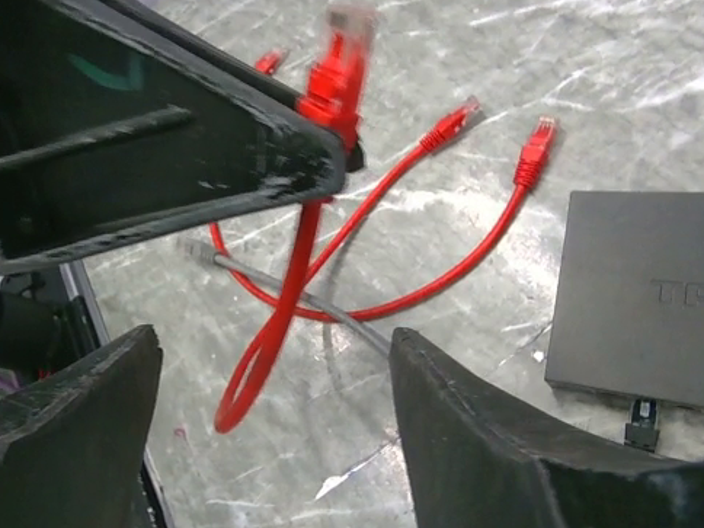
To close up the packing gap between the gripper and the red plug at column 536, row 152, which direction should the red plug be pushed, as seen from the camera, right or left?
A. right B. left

B

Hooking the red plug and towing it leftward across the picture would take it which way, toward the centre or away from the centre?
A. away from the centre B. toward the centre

B

